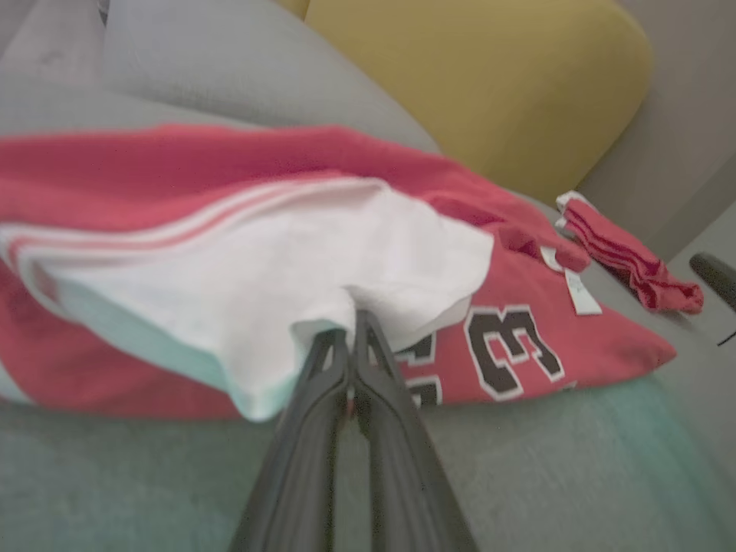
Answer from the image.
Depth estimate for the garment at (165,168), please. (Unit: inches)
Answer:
About 5.4in
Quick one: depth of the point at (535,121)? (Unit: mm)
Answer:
About 683mm
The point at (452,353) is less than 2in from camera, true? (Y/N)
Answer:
N
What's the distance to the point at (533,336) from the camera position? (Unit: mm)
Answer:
About 206mm
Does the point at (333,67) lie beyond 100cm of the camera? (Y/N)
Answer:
N
